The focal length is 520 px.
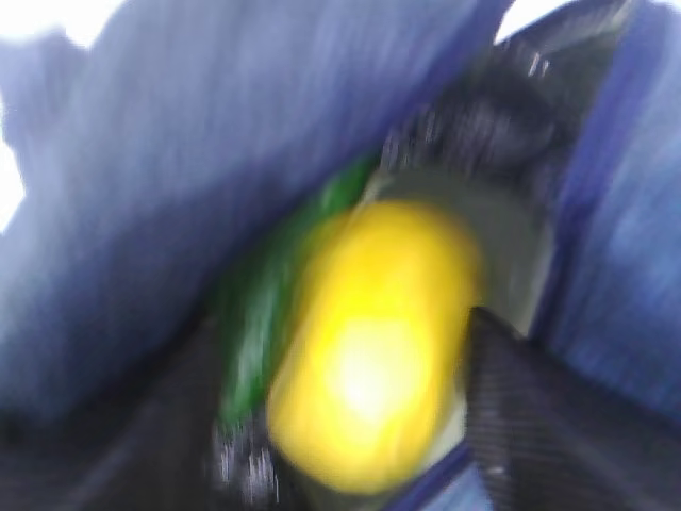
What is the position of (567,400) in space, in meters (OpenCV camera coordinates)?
(0.033, 0.024, 0.077)

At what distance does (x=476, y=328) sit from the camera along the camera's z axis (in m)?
0.10

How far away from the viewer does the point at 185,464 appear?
2.68 inches

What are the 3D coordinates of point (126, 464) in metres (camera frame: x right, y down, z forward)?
(-0.026, 0.028, 0.064)

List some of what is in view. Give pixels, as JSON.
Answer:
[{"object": "lemon", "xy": [371, 345]}, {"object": "green cucumber", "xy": [267, 309]}]

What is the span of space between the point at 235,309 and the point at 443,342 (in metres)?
0.04

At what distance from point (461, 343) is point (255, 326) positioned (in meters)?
0.04

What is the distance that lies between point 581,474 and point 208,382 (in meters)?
0.06

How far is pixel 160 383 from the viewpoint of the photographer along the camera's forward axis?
0.09 meters

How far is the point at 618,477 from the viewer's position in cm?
6.1

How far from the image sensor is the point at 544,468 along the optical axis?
63mm

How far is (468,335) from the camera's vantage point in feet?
0.34

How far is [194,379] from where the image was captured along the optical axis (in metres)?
0.09

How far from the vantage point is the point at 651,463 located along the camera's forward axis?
0.07 m
